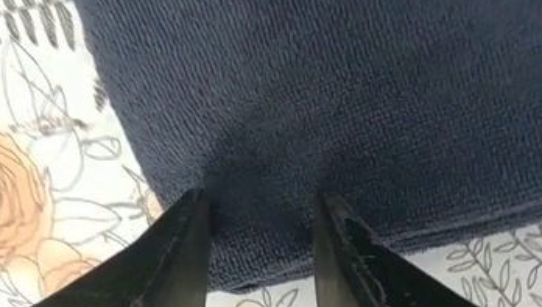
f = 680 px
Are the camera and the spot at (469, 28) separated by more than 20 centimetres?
no
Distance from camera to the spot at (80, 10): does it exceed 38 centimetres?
no
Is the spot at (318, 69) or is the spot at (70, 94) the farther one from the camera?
spot at (70, 94)
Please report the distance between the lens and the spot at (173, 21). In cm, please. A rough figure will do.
15
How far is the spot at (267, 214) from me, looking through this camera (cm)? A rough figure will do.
15
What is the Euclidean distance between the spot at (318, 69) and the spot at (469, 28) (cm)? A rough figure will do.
3
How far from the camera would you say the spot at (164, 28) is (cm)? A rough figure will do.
15
